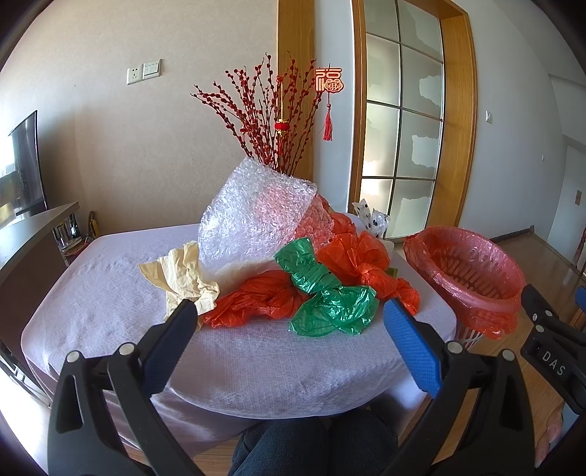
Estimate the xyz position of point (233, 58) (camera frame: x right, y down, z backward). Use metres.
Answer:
(-0.242, -0.754, -0.691)

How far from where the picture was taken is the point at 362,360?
20.2cm

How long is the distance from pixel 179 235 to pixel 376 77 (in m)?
1.418

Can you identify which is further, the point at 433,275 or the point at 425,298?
the point at 433,275

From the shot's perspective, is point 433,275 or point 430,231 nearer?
point 433,275

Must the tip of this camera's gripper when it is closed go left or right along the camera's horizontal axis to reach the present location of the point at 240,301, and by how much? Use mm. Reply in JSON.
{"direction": "left", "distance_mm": 54}

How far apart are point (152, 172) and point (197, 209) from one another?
28.8 cm

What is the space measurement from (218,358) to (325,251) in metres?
0.170

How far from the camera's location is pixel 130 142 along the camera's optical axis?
29.40 inches

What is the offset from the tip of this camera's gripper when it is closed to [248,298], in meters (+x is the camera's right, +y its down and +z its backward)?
(-0.045, 0.027, -0.099)

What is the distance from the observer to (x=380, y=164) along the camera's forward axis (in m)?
1.371

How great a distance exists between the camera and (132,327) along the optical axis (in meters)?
0.214

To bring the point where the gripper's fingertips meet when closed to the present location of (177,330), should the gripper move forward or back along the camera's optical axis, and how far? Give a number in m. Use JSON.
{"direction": "back", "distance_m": 0.048}

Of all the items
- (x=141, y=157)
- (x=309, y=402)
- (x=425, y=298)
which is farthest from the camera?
(x=141, y=157)

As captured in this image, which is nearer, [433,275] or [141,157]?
[433,275]

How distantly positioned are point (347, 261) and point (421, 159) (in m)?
1.597

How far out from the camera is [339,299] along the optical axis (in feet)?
0.776

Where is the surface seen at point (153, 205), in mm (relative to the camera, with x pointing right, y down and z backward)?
(-654, -163, -914)

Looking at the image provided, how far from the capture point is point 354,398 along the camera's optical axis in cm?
19.5

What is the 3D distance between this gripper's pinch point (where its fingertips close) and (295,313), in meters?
0.119

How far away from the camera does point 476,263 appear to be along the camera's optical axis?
430 mm

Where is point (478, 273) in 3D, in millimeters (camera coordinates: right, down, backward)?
(480, 87, -424)

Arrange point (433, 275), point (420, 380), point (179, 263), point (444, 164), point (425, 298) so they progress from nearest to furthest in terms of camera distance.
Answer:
point (420, 380) → point (179, 263) → point (425, 298) → point (433, 275) → point (444, 164)

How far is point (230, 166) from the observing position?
3.042ft

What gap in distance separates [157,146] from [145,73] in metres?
0.361

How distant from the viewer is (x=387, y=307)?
107 millimetres

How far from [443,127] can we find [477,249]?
1.430 meters
